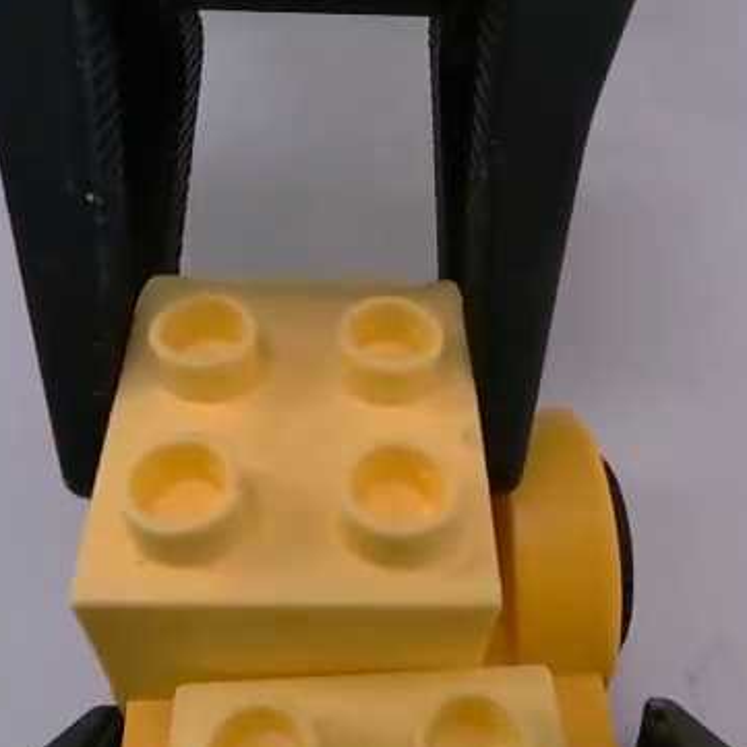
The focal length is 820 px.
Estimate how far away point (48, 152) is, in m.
0.07
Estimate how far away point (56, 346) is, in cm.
7.3
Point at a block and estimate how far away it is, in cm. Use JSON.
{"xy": [288, 522], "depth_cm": 6.5}
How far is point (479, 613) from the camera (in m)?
0.06
